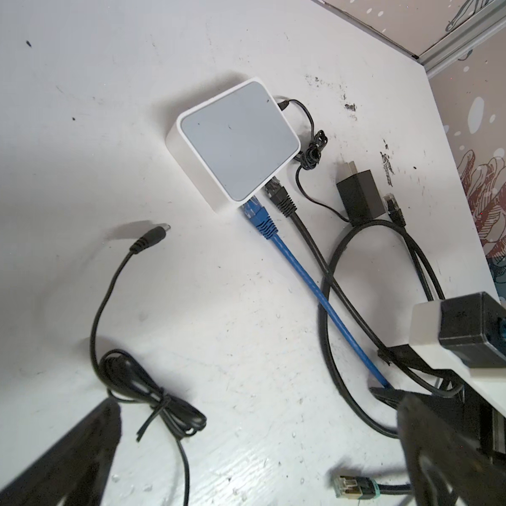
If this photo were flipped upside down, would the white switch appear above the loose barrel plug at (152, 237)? no
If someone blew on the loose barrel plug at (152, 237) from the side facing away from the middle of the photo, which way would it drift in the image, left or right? right
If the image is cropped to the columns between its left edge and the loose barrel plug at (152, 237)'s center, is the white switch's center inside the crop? no
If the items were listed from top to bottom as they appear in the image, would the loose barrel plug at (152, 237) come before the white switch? no
